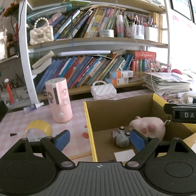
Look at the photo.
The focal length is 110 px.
whether the cardboard box at (90, 132) is farther from the viewer than the pink checked tablecloth at (17, 128)
True or false? -> false
whether pixel (149, 115) is farther from the viewer than pixel (94, 86)
True or false? -> false
whether pixel (55, 58) is farther from the viewer than pixel (154, 106)
True or false? -> true
whether pixel (89, 127) is farther from the viewer than pixel (125, 59)
True or false? -> false
From where this photo was taken, how far away is pixel (72, 154), in cm? -> 28.7
